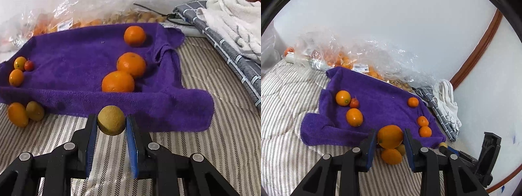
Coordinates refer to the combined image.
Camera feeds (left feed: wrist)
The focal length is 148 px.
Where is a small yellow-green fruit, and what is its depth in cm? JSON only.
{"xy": [111, 120], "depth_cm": 11.1}
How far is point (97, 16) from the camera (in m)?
0.366
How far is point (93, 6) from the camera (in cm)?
37.1
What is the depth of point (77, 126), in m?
0.171
